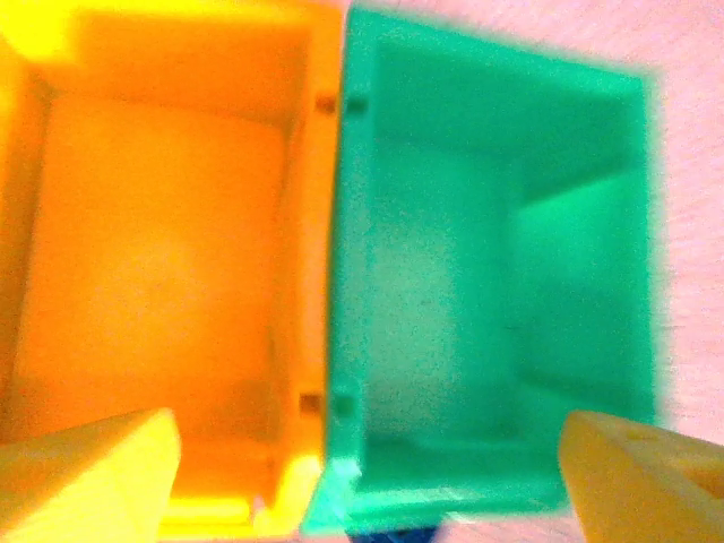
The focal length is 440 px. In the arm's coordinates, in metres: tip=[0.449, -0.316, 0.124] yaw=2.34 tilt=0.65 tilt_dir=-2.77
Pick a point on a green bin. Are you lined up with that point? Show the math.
Green bin: at (453, 283)
Going straight down, the gripper lands at: (336, 405)
Gap right in the picture ≈ 0.074 m
Gap up in the picture ≈ 0.042 m
Picture right, in the arm's axes = (cos(yaw), sin(yaw)) = (cos(2.34), sin(2.34)) = (-0.696, 0.718)
Picture up, in the arm's axes = (-sin(yaw), cos(yaw)) = (-0.718, -0.696)
Move = gap right · picture right + gap up · picture up = 0.074 · (-0.696, 0.718) + 0.042 · (-0.718, -0.696) = (-0.082, 0.024) m
Target = tip + move = (0.449, -0.316) + (-0.082, 0.024) = (0.367, -0.292) m
Distance to move = √((-0.082)² + 0.024²) = 0.085 m
Lined up (within 0.02 m)? 0.085 ≥ 0.02, so no
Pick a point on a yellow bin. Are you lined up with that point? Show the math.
Yellow bin: at (158, 260)
Going straight down, the gripper lands at: (336, 405)
Gap right in the picture ≈ -0.061 m
Gap up in the picture ≈ 0.048 m
Picture right, in the arm's axes = (cos(yaw), sin(yaw)) = (cos(2.34), sin(2.34)) = (-0.696, 0.718)
Picture up, in the arm's axes = (-sin(yaw), cos(yaw)) = (-0.718, -0.696)
Move = gap right · picture right + gap up · picture up = -0.061 · (-0.696, 0.718) + 0.048 · (-0.718, -0.696) = (0.008, -0.077) m
Target = tip + move = (0.449, -0.316) + (0.008, -0.077) = (0.457, -0.393) m
Distance to move = √(0.008² + (-0.077)²) = 0.077 m
Lined up (within 0.02 m)? 0.077 ≥ 0.02, so no
